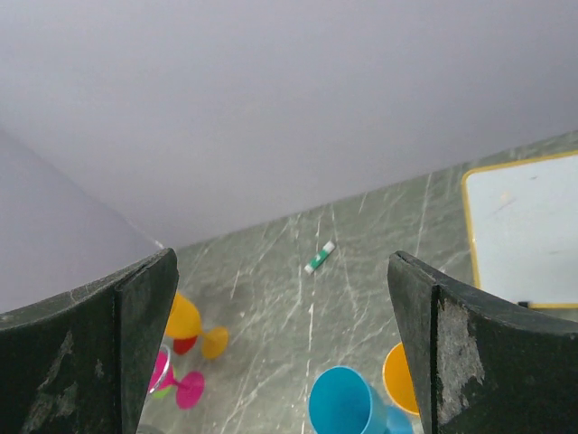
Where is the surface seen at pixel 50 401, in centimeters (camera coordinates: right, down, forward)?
(-5.1, 3.9, 7.2)

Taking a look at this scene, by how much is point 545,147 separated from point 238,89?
599 mm

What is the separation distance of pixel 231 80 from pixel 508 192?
506 mm

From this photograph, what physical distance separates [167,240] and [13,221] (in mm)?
398

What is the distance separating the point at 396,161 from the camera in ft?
2.532

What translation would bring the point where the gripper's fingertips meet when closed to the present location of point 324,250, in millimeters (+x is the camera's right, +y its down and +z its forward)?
(66, 61, 628)

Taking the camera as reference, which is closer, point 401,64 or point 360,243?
point 401,64

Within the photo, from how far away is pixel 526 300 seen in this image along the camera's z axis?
497mm

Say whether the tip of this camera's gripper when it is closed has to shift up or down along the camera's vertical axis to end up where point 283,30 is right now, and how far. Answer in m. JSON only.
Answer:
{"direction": "up", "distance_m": 0.320}

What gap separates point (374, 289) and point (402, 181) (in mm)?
276

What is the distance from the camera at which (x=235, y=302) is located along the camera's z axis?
83.8cm

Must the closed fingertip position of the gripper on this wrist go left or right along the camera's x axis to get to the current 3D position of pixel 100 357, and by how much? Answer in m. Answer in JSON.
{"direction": "left", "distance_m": 0.047}

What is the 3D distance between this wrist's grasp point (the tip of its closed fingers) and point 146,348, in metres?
0.063

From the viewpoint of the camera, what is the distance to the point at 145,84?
684mm

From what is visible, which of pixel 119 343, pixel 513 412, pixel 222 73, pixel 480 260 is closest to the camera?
pixel 513 412

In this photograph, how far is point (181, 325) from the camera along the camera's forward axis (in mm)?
684

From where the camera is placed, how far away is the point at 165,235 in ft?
3.515

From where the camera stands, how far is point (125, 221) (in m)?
1.024

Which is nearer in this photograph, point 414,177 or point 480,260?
point 480,260

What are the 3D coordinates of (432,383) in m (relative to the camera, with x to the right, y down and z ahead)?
(0.040, 0.049, 0.102)

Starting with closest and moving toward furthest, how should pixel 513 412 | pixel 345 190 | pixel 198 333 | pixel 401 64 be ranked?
pixel 513 412, pixel 401 64, pixel 198 333, pixel 345 190

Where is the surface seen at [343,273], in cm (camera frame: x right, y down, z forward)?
(9.9, 12.1, 73.3)

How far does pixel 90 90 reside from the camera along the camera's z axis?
0.707 metres

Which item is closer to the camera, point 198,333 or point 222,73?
point 222,73

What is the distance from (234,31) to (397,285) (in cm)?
58.2

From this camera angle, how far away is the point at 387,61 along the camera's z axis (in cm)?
60.4

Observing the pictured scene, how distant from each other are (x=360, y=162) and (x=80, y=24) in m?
0.585
